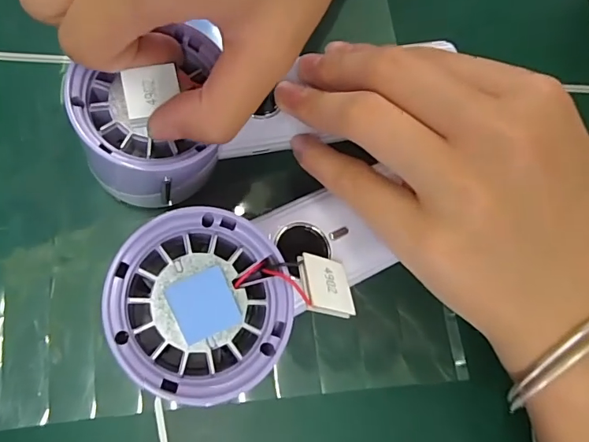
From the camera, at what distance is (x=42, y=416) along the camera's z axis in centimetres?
19.6

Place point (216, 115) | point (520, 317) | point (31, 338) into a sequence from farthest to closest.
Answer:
point (31, 338), point (520, 317), point (216, 115)

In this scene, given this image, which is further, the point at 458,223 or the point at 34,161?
the point at 34,161

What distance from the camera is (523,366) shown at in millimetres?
180

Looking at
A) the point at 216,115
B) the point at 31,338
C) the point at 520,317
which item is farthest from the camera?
the point at 31,338

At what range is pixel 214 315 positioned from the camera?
160mm

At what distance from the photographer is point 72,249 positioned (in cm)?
21.2

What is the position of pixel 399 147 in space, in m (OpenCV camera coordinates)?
(0.034, -0.025, 0.157)

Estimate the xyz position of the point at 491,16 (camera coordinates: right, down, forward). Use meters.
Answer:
(0.105, -0.112, 0.259)

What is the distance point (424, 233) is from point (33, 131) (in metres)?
0.191

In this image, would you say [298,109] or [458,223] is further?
[298,109]

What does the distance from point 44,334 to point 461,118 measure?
19.4cm

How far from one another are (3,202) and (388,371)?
0.203 meters

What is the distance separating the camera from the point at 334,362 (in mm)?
227

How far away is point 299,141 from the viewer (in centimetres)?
19.6

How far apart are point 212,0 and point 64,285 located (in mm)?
154

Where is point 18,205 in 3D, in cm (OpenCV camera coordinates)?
(-13.8, -0.7, 21.2)

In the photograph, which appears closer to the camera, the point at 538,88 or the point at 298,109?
the point at 538,88

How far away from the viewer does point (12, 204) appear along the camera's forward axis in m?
0.211

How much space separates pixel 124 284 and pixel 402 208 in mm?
98

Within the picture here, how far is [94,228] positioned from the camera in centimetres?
21.5

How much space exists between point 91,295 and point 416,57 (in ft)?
0.570

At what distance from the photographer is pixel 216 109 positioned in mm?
149
